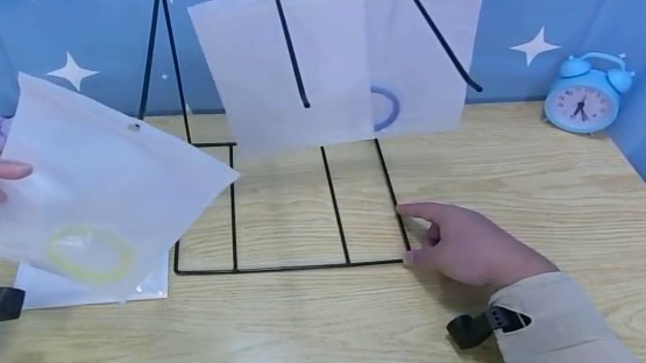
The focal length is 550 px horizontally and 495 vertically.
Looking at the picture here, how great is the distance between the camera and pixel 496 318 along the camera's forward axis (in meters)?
0.509

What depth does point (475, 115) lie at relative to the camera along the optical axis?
31.55 inches

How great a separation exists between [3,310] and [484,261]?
1.349 feet

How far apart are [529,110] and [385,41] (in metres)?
0.347

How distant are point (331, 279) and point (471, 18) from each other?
12.88 inches

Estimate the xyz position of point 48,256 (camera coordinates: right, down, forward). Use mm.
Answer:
(-241, 74, 471)

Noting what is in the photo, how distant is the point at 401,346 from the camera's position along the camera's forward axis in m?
0.553

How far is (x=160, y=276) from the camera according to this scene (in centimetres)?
56.9

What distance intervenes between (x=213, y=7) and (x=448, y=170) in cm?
39.1

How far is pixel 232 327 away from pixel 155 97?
0.330 meters

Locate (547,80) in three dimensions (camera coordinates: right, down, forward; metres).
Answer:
(0.311, -0.158, 0.788)

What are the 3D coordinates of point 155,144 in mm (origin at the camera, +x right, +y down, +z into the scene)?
(-116, -28, 369)

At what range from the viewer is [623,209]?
2.270 feet

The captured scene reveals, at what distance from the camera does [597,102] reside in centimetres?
74.9

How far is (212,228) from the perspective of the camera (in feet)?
2.054

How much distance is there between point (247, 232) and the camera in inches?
24.77

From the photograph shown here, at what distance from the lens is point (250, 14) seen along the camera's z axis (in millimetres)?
479
